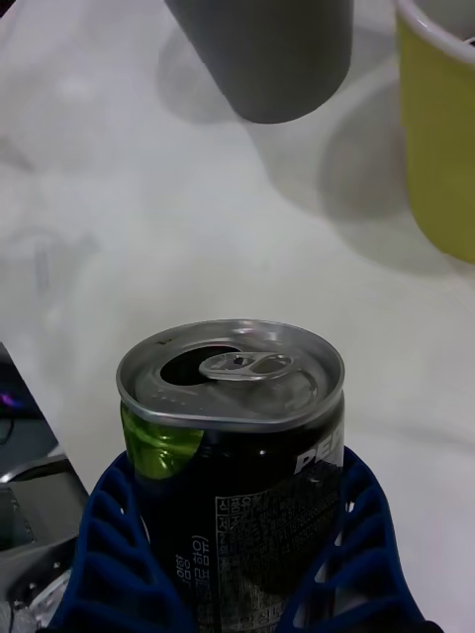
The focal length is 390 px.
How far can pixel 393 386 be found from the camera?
0.334m

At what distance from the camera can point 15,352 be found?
0.493 meters

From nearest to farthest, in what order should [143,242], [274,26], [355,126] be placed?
[274,26] < [355,126] < [143,242]

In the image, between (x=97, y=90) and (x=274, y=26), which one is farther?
(x=97, y=90)

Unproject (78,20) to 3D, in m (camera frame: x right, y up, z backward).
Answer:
(-0.251, 0.487, -0.625)

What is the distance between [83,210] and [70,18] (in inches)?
14.74

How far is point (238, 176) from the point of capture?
0.443 metres

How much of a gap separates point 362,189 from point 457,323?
0.520 feet

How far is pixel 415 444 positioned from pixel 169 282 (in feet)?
0.959

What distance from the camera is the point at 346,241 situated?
37.9 cm

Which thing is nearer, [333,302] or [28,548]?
[333,302]

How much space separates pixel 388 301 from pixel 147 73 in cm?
45.8

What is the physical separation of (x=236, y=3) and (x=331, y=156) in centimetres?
16.4

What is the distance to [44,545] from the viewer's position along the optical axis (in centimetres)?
48.8

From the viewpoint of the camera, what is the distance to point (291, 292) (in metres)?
0.388

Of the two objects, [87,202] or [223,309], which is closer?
[223,309]

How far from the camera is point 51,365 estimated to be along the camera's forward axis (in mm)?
468

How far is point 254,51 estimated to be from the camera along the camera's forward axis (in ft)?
1.159

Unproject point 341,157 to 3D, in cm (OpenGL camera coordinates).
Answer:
(11.3, 16.9, -40.3)

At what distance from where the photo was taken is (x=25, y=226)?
55.0cm

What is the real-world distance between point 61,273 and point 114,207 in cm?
11.0

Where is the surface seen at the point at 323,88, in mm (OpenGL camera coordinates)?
(95, 246, -410)

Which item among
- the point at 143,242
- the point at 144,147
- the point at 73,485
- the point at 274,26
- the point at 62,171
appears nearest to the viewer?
the point at 274,26
